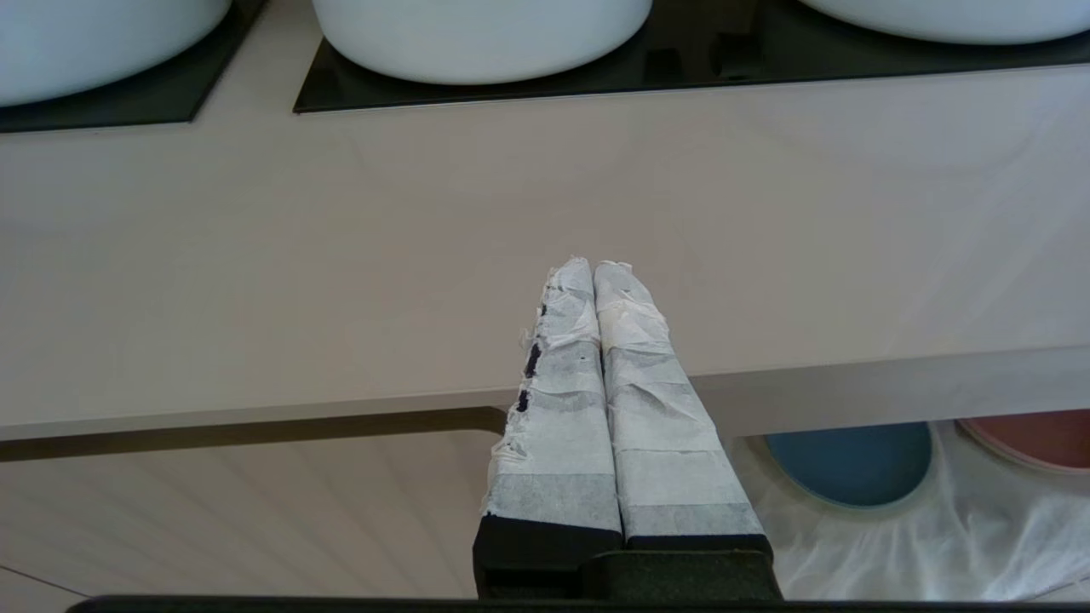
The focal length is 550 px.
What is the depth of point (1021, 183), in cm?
36.1
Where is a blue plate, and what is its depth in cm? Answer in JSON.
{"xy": [861, 466], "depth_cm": 65.5}
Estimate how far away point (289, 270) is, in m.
0.326
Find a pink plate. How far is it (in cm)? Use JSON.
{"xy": [1042, 439], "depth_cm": 65.3}
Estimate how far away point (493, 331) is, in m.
0.292
